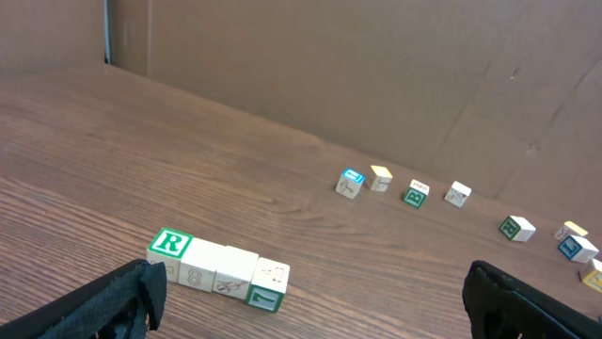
Query: Quick one: tapping the pale end cube seen at x=235, y=271 to move it farther from the dotted cube seen at x=517, y=229. right or left side, as seen in the image?
Result: right
Query: Does a tool sliding straight from the dotted cube seen at x=517, y=229 to the pale end cube seen at x=235, y=271 move toward the image's left edge?
Result: yes
